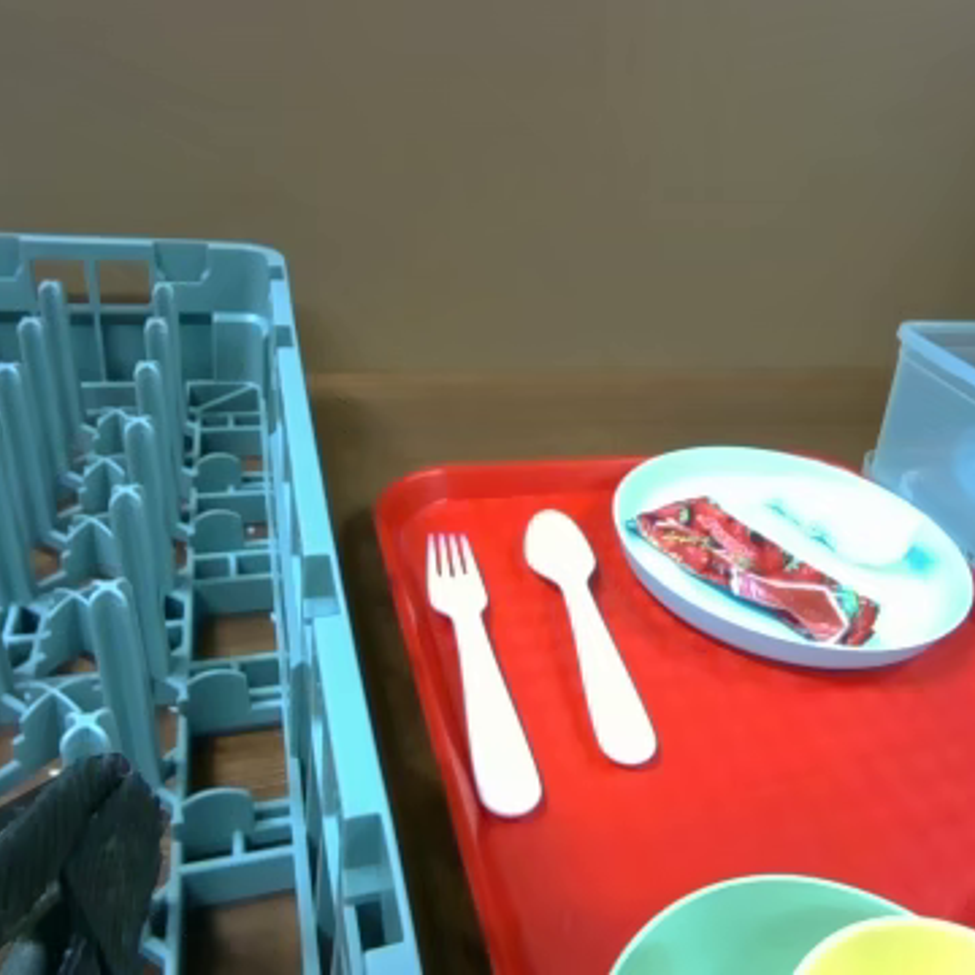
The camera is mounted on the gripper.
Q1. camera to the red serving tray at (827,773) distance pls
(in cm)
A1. 34.2cm

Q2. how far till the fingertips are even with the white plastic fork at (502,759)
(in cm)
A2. 17.1cm

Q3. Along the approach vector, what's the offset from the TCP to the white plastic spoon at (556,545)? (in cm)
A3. 30.8cm

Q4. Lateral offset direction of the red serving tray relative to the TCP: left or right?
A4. right

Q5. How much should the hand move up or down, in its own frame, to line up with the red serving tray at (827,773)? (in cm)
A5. down by 17.8cm

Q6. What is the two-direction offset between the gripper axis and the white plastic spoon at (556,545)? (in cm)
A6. left by 1.1cm, down by 14.5cm

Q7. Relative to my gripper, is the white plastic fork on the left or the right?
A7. left

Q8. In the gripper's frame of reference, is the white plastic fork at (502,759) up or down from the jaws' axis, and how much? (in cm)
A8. down by 15.5cm

